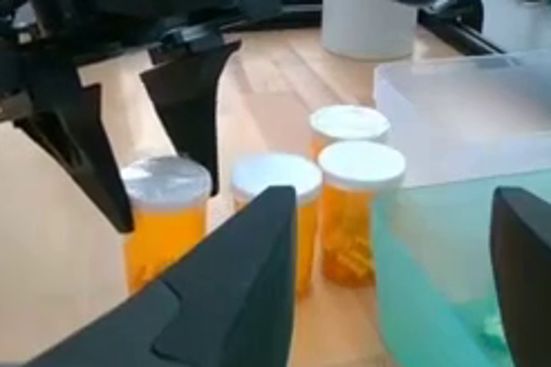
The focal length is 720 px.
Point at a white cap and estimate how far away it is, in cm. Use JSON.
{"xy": [269, 168], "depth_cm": 37.2}
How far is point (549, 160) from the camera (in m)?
0.429
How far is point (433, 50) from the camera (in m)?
0.750
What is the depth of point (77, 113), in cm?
31.3
